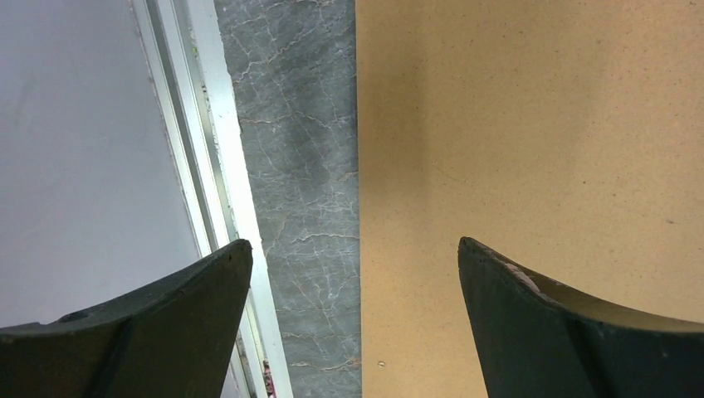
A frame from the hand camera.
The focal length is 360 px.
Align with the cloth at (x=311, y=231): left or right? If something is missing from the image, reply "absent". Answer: absent
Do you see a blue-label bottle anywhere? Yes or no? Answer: No.
